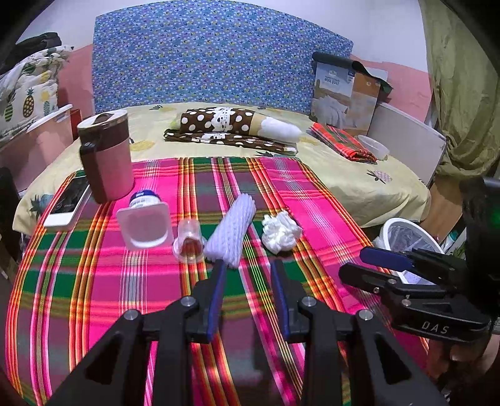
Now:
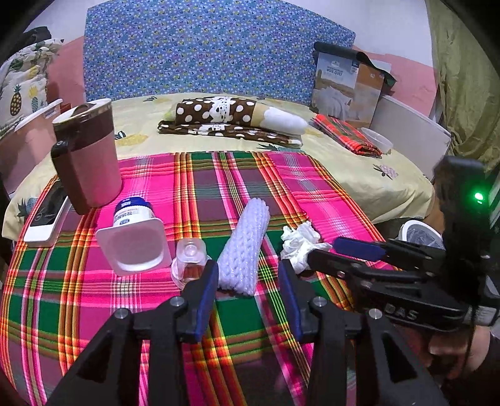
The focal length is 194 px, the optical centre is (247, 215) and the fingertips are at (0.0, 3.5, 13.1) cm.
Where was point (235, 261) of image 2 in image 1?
[223, 238]
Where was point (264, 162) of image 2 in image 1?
[256, 166]
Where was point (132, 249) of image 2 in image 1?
[142, 229]
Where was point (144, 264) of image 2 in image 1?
[152, 242]
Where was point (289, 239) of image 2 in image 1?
[268, 224]
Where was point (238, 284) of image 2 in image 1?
[224, 255]
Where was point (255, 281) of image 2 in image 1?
[239, 256]
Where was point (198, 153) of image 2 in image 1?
[199, 158]
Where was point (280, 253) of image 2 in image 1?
[262, 236]
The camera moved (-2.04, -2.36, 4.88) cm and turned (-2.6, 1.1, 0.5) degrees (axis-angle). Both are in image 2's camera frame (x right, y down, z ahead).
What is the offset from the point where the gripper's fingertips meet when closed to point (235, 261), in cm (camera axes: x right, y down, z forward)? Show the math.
Same point in image 1: (223, 238)
Lens distortion: small
Without the rotation = (223, 238) rotated by (2.6, -1.1, -0.5) degrees = (219, 229)
Parallax in y = 229 - 261 = -32 px
Pixels from centre = 229 - 215 = 14 px
Depth = (focal length × move down - pixels from centre × move ahead) / parallax = (194 × (-2.36) - 14 × 4.88) / (-32) = (-457.84 - 68.32) / (-32) = -526.16 / (-32) = 16.4 cm
Right of the camera = (x - centre x) × depth / focal length = (235 - 247) × 16.4 / 194 = -1.0 cm
Down from the camera = (y - centre y) × depth / focal length = (261 - 215) × 16.4 / 194 = 3.9 cm
From the fingertips = (right, down, depth) - fingertips = (-1.0, 3.9, 16.4) - (0.0, 3.5, 13.1) = (-1.0, 0.4, 3.3) cm
Between the fingers? no
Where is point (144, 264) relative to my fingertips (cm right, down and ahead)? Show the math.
Same point in image 1: (152, 242)
Lens distortion: too large to triangulate
Estimated depth ≈ 16.5 cm
Right of the camera ≈ -10.0 cm
Down from the camera ≈ 4.8 cm
From the fingertips = (right, down, depth) - fingertips = (-10.0, 4.8, 16.5) - (0.0, 3.5, 13.1) = (-10.0, 1.3, 3.4) cm
Between the fingers? no
